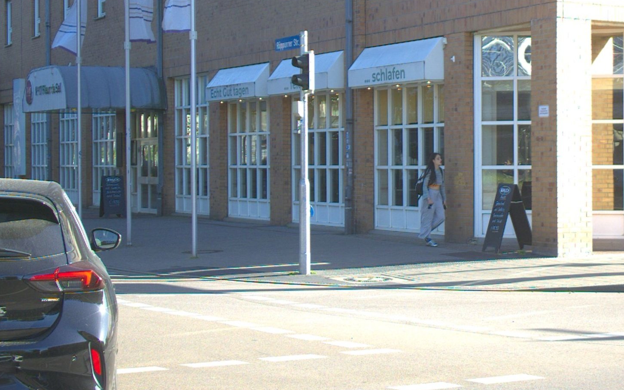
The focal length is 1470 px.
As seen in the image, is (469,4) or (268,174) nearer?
(469,4)

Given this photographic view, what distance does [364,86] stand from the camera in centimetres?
2950

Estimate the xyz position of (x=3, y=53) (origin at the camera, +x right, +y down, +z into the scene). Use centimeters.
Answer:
(-1246, -566, 5962)

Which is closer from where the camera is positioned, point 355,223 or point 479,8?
point 479,8

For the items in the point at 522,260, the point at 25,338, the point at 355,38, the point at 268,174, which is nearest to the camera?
the point at 25,338

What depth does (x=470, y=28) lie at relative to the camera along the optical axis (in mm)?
26484

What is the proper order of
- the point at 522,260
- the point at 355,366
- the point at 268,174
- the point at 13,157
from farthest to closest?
the point at 13,157, the point at 268,174, the point at 522,260, the point at 355,366

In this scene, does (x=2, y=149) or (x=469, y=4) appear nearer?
(x=469, y=4)

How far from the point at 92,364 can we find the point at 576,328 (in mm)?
8380

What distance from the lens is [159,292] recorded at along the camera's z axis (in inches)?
781

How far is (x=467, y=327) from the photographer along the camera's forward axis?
14.9 m

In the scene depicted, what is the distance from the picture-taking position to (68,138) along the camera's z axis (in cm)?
5090

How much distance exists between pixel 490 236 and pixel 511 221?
1832 mm

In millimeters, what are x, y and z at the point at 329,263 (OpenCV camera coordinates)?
(289, 1114, 24064)

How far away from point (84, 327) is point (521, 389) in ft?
13.4

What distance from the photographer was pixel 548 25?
24.1m

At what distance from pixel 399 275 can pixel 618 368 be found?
35.3 feet

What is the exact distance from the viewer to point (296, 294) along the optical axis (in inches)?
765

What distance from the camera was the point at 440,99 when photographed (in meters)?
28.1

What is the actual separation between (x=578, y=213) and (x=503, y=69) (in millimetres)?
3679

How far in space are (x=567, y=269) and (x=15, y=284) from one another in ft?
51.7

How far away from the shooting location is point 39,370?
6971 mm

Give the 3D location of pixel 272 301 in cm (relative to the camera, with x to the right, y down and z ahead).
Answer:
(-50, 133, 1855)
